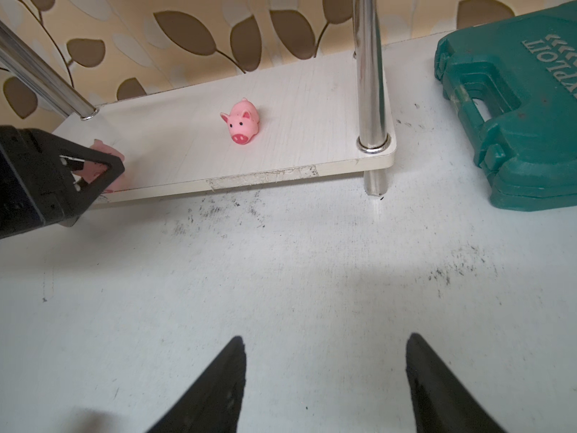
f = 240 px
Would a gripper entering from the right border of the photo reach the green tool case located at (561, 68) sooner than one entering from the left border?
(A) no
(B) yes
(B)
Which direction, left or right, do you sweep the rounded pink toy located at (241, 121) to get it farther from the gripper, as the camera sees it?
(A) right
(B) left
(B)
